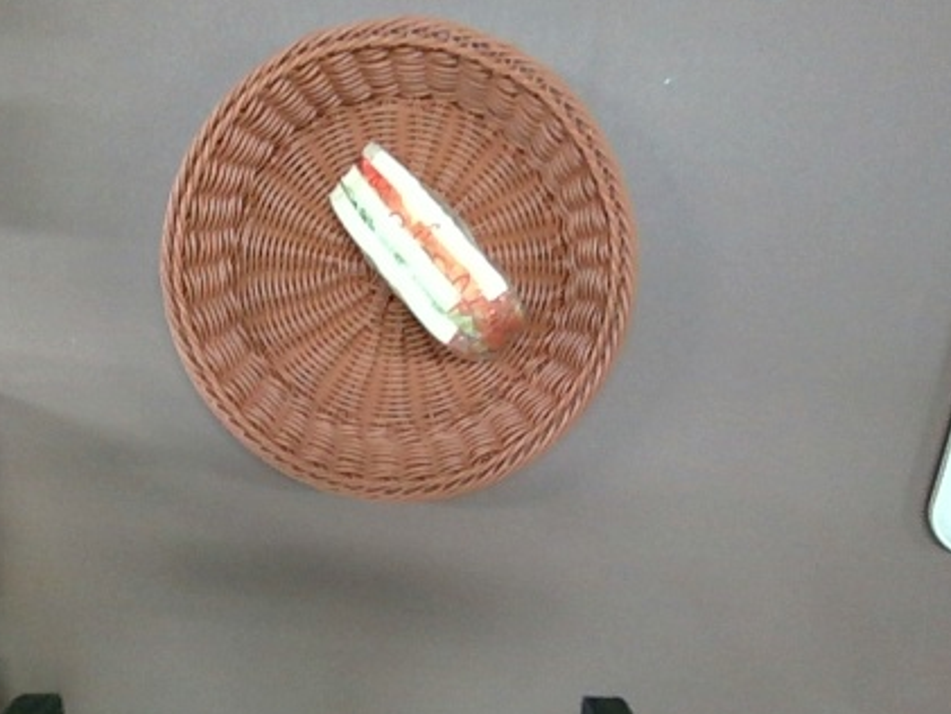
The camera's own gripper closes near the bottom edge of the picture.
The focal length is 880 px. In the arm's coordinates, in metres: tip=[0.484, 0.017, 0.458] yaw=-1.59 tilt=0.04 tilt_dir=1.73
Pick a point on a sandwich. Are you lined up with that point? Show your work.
Sandwich: at (423, 251)
Spot straight below the gripper: (396, 394)
Offset right in the image ≈ 0.018 m
Offset up in the image ≈ 0.092 m
Image right, in the arm's axes = (cos(yaw), sin(yaw)) = (cos(-1.59), sin(-1.59)) = (-0.019, -1.000)
Image up, in the arm's axes = (-sin(yaw), cos(yaw)) = (1.000, -0.019)
Move = offset right × image right + offset up × image up = 0.018 × (-0.019, -1.000) + 0.092 × (1.000, -0.019) = (0.092, -0.020) m
Target = tip + move = (0.484, 0.017) + (0.092, -0.020) = (0.576, -0.003) m
Length of the move = √(0.092² + (-0.020)²) = 0.094 m
Lined up (within 0.02 m)? 0.094 ≥ 0.02, so no
